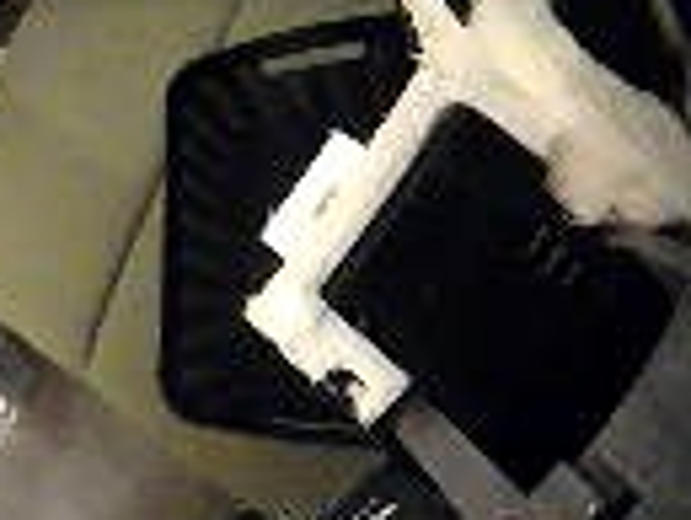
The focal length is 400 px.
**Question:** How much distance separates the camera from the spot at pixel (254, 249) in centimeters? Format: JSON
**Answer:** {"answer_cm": 49.2}

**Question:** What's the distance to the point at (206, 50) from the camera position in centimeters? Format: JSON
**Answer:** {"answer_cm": 57.5}

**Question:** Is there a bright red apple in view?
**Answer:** No

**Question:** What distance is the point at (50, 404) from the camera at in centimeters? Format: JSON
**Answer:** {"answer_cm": 94.0}

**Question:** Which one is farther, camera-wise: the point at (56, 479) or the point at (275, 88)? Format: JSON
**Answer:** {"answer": "point at (56, 479)"}

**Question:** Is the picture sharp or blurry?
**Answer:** Blurry

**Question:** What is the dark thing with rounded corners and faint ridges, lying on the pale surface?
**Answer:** A black ridged tray or basket

